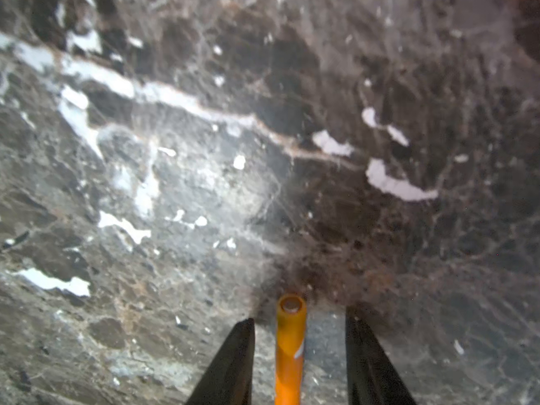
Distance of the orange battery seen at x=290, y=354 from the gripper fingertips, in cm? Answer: It measures 0.6 cm.
